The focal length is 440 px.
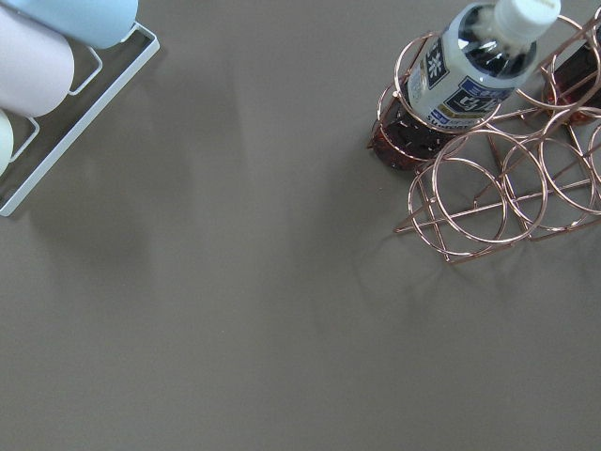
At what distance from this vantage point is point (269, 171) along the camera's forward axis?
43.0 cm

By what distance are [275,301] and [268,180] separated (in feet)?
0.382

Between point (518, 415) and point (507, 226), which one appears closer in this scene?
point (518, 415)

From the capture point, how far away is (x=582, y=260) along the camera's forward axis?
43.1cm

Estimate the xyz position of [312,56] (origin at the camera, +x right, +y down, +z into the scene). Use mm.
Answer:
(12, -180, 460)

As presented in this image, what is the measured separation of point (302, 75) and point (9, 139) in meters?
0.271

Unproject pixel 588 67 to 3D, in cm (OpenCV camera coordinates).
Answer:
(25.9, -14.5, 39.1)

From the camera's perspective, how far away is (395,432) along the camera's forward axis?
1.262ft

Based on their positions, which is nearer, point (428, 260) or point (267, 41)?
point (428, 260)

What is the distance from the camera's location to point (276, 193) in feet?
1.396

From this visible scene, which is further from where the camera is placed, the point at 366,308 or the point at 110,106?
the point at 110,106

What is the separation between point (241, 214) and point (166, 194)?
74mm

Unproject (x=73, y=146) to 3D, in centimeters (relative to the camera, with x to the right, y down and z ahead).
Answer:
(-22.0, -7.9, 42.2)

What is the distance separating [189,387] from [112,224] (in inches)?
6.51

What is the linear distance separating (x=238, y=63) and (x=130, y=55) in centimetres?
10.9

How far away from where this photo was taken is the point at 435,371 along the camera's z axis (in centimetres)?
39.8

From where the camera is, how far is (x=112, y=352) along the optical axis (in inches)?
15.10

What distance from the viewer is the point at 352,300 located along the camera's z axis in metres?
0.408

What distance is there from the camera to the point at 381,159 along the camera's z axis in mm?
430

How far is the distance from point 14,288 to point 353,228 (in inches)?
12.36

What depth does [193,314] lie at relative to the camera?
395 mm
